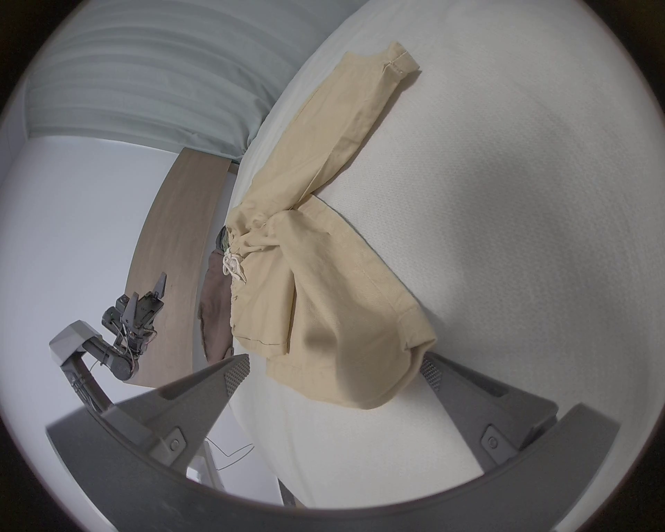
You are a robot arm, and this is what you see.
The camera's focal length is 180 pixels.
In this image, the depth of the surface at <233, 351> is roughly 37.0 centimetres.
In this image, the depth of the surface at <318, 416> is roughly 11.9 centimetres.
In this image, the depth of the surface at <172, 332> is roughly 66.3 centimetres.
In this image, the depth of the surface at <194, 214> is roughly 89.4 centimetres.
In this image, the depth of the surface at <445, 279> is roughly 7.2 centimetres.
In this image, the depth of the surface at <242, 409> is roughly 27.0 centimetres.
